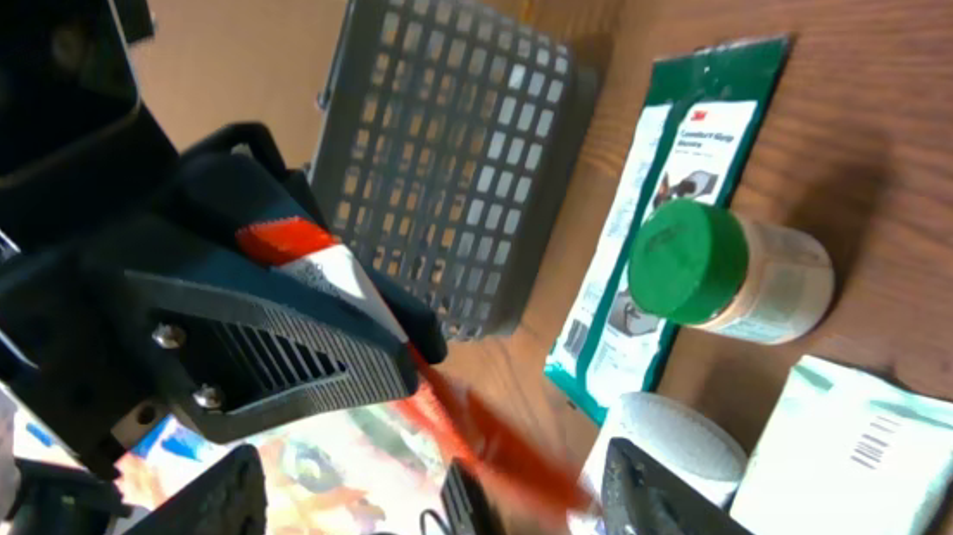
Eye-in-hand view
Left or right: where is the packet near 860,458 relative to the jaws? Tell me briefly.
Right, as far as I can tell.
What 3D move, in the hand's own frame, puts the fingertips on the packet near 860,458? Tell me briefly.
Move 19.0 cm right, 9.9 cm down and 11.8 cm forward.
